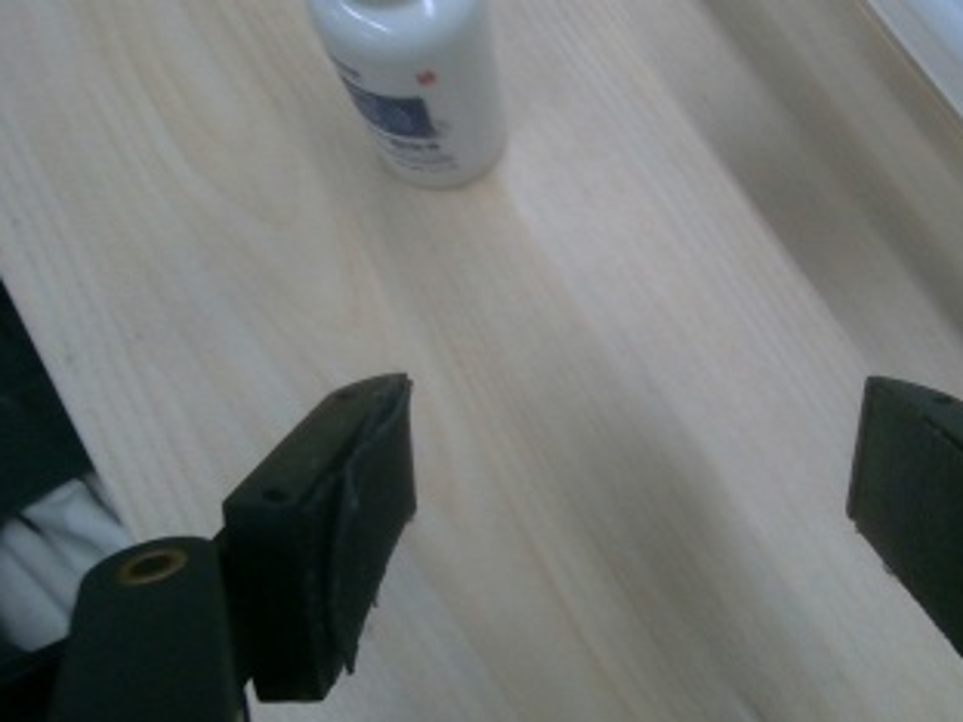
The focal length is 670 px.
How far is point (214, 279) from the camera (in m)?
0.153
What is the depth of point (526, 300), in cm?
15.3
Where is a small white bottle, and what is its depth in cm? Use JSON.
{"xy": [408, 47], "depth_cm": 11.0}
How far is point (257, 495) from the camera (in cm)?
6.6
